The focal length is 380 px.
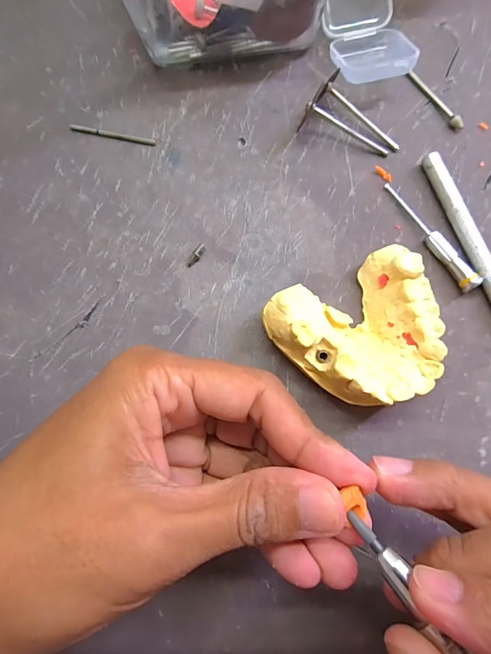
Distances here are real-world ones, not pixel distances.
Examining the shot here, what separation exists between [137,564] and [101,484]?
0.022m

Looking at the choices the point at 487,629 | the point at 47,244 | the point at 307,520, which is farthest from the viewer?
the point at 47,244

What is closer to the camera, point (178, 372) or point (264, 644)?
point (178, 372)

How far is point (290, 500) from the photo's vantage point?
112 mm

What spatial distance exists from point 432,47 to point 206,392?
20.3cm

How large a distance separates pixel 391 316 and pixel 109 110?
0.560 feet

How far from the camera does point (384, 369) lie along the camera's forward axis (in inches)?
5.99

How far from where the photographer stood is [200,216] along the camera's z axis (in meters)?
0.180

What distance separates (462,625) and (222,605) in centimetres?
10.1

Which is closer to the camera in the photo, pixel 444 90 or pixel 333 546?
pixel 333 546

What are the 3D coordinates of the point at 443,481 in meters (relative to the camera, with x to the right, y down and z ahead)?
(0.059, 0.046, 0.115)

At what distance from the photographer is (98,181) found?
0.183 meters

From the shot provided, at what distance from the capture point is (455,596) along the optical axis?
9.4cm

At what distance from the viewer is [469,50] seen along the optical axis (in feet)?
0.610

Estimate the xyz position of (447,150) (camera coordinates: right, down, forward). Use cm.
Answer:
(9.7, -8.5, 18.0)

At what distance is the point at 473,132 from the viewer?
0.181 metres

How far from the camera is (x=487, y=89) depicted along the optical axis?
18.4cm

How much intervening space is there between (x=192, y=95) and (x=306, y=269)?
108 mm

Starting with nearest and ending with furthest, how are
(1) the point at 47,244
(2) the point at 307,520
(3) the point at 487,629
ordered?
(3) the point at 487,629 → (2) the point at 307,520 → (1) the point at 47,244

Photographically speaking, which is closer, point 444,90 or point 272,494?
point 272,494

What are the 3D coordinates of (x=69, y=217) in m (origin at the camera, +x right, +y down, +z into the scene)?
(-0.086, -0.054, 0.182)

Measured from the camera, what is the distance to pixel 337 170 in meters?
0.181

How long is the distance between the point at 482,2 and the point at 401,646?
0.275m
